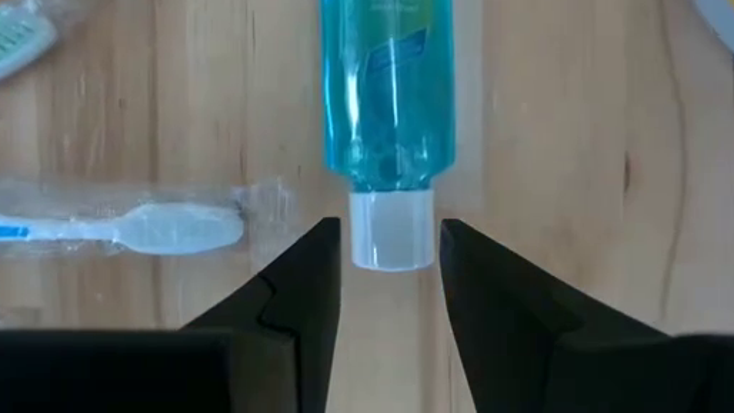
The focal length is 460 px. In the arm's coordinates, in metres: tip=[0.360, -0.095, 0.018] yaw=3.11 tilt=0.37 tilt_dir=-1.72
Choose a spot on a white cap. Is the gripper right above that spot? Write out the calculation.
White cap: pixel (391, 232)
Going straight down, the gripper lands at: (387, 230)
Offset right in the image ≈ 0.001 m
Offset up in the image ≈ 0.000 m
Image right, in the arm's axes = (cos(yaw), sin(yaw)) = (cos(3.11), sin(3.11)) = (-1.000, 0.032)
Image up, in the arm's axes = (-sin(yaw), cos(yaw)) = (-0.032, -1.000)
Move = offset right × image right + offset up × image up = 0.001 × (-1.000, 0.032) + 0.000 × (-0.032, -1.000) = (-0.001, 0.000) m
Target = tip + move = (0.360, -0.095) + (-0.001, 0.000) = (0.359, -0.095) m
Distance to move = √((-0.001)² + 0.000²) = 0.001 m
Lined up (within 0.02 m)? 0.001 < 0.02, so yes
